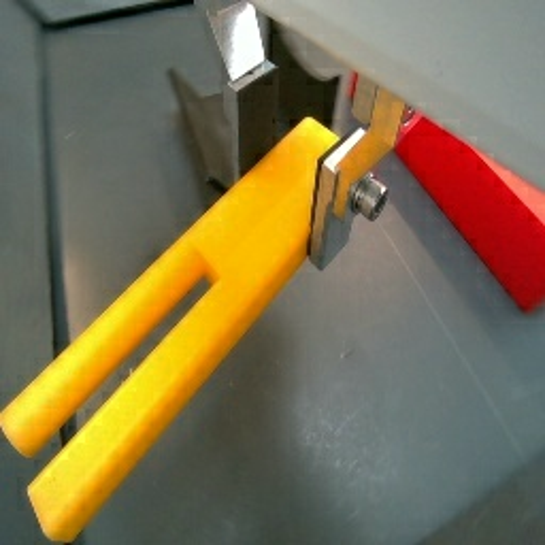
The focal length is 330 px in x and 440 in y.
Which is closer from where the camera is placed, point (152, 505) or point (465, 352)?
point (152, 505)

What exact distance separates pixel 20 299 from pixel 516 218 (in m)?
0.333

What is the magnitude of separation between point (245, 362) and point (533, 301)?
0.206 m

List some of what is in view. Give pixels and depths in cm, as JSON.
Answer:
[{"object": "fixture", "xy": [254, 124], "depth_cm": 13.7}]

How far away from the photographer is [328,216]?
116mm

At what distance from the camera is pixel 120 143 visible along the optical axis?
311 mm

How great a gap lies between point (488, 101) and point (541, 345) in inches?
9.69

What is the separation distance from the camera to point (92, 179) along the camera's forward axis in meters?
0.289

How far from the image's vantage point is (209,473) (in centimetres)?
18.9

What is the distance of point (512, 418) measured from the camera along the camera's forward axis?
20.8 centimetres

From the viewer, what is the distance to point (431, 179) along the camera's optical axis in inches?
11.33

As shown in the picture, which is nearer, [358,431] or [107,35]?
[358,431]

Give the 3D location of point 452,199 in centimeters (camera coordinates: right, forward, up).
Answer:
(15.3, 27.3, 4.7)

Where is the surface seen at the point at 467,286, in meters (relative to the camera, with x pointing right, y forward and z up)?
(0.153, 0.252, -0.007)

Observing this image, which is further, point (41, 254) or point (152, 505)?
point (41, 254)

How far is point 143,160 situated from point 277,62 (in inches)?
5.64

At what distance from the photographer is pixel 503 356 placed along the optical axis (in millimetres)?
227

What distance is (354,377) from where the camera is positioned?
21.7cm
